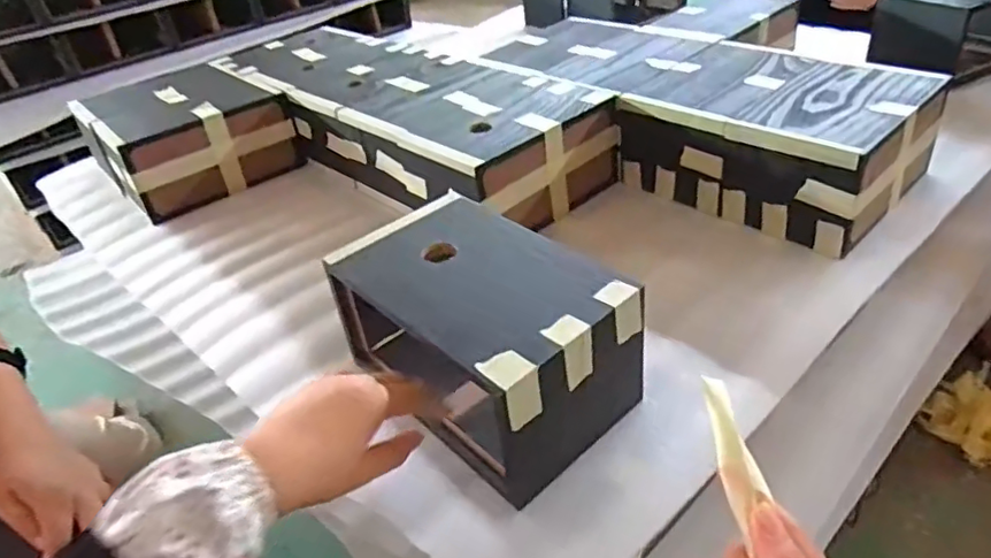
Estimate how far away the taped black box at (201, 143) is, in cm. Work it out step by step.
Opposite edges: (102, 168), (281, 97)
Actual span ≈ 27.9 cm
Span in the image = √((281 - 102)² + (168 - 97)²) = 193 px
Focal length ≈ 640 px
Depth = focal length · actual span / span in the image = 640 · 27.9 / 193 = 92.5 cm
